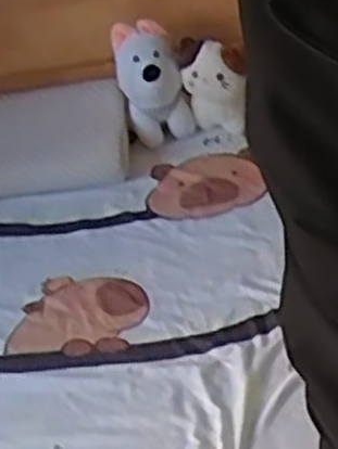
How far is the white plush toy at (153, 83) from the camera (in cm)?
156.9
